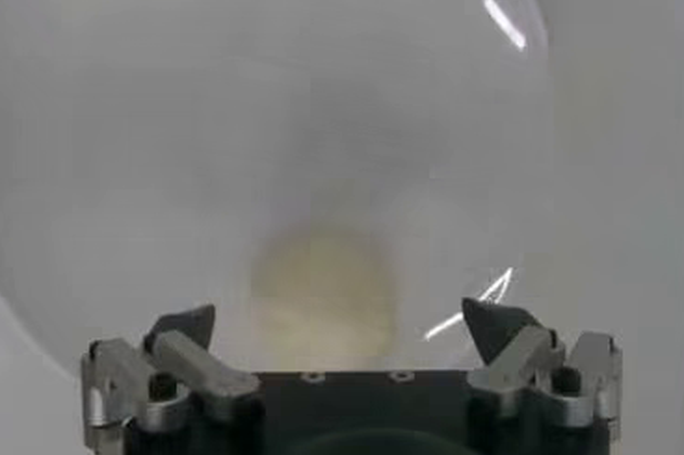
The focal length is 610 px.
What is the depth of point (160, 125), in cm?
30.5
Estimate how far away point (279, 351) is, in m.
0.330
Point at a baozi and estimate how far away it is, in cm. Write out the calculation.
Location: (324, 292)
Edges: (256, 302), (395, 296)
Size in pixels = √((395 − 256)² + (302 − 296)²) = 139 px
True size ≈ 7.9 cm
Depth = focal length × true size ÷ size in pixels = 610 × 7.9 ÷ 139 = 34.7 cm
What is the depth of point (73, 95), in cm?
28.9
